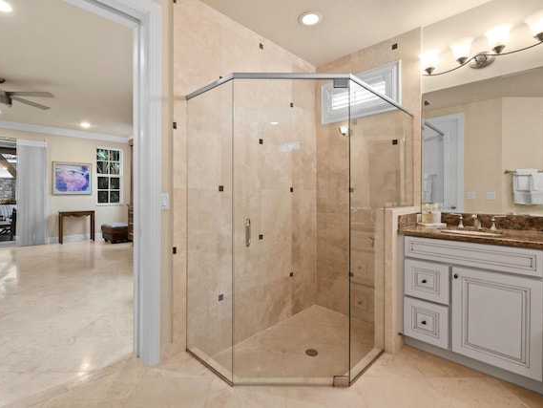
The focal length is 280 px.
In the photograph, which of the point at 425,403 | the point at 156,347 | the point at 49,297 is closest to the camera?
the point at 425,403

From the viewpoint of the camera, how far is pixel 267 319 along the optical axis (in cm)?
236

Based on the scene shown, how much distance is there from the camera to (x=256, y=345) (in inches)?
85.9

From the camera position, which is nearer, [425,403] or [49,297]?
[425,403]

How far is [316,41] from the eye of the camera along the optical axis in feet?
9.07

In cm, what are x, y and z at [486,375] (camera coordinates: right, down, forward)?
(143, 115, 189)

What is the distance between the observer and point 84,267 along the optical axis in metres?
4.46

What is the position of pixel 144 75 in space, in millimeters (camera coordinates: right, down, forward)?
(-881, -891, 1907)

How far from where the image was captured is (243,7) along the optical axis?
7.32ft

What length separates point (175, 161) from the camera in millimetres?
2006

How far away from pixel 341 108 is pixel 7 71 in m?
4.25

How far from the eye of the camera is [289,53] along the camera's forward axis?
2.97 meters

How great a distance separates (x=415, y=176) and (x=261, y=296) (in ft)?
5.86

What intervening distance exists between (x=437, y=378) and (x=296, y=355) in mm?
936

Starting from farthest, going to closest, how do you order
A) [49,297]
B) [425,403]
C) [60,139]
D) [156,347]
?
[60,139] → [49,297] → [156,347] → [425,403]

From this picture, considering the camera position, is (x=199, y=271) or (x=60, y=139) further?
(x=60, y=139)

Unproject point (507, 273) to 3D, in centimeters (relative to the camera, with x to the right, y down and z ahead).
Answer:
(148, 44, 178)

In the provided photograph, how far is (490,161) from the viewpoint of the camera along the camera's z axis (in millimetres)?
2314

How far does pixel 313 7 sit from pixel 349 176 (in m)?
1.40

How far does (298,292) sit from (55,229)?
6.68m

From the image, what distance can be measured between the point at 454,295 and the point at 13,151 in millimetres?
8522

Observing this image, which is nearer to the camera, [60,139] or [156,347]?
[156,347]

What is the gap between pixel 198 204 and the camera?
208 centimetres
